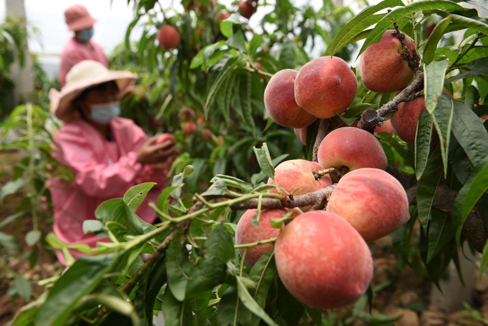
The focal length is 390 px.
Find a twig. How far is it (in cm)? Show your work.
Location: (289, 201)
Edges: (231, 207), (331, 194)
Size in pixels = √((331 - 231)² + (207 - 194)²) = 101 px
Physical size ≈ 8.5 cm
Depth = focal length · physical size / size in pixels = 390 · 8.5 / 101 = 32.8 cm
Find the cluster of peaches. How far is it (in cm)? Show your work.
Location: (356, 196)
Edges: (310, 305), (386, 32)
Size in pixels = √((386 - 310)² + (305 - 32)²) = 283 px
Physical size ≈ 24.0 cm
Depth = focal length · physical size / size in pixels = 390 · 24.0 / 283 = 33.1 cm
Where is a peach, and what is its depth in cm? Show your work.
Location: (323, 260)
Edges: (287, 225), (359, 296)
Size in pixels = √((359 - 287)² + (296 - 225)²) = 101 px
Physical size ≈ 7.5 cm
Depth = focal length · physical size / size in pixels = 390 · 7.5 / 101 = 29.0 cm
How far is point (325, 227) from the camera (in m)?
0.293
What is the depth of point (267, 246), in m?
0.327
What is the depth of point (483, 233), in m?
0.382
